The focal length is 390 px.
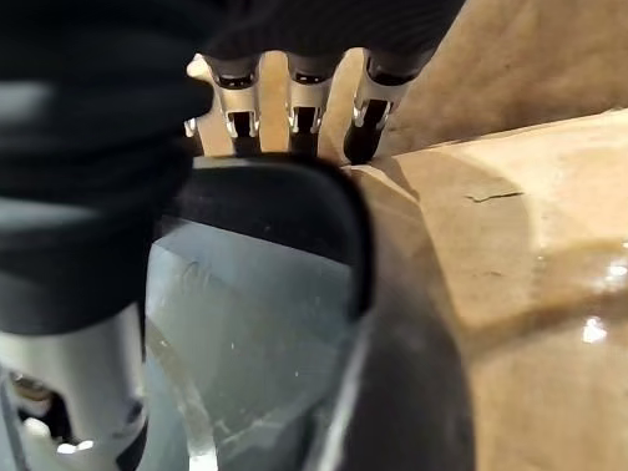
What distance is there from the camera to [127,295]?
65 millimetres

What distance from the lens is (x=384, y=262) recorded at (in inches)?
3.69

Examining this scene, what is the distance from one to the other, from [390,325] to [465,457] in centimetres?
3.4

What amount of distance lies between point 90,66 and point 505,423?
0.122 meters

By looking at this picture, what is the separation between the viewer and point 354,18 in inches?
3.12

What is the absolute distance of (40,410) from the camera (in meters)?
0.069

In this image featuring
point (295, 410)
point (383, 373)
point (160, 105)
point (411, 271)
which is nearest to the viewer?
point (160, 105)

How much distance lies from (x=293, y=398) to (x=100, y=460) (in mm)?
60

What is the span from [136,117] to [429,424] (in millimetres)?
78

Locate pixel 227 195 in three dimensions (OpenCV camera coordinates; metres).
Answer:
(-0.032, -0.015, 0.142)

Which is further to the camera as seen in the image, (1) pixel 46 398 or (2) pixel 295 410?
(2) pixel 295 410

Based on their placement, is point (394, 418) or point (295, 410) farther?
point (295, 410)

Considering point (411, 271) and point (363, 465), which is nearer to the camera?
point (363, 465)

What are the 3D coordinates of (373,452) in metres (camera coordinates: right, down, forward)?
(0.010, 0.037, 0.068)

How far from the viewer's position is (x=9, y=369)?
0.207 feet

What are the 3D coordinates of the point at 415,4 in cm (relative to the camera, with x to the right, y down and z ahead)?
(1.9, -4.4, 7.8)

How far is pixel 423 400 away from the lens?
0.083 meters

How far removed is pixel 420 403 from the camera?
8.2cm

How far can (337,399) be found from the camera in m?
0.067

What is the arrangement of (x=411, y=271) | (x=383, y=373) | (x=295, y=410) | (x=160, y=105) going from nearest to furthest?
(x=160, y=105) < (x=383, y=373) < (x=411, y=271) < (x=295, y=410)

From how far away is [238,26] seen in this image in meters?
0.069
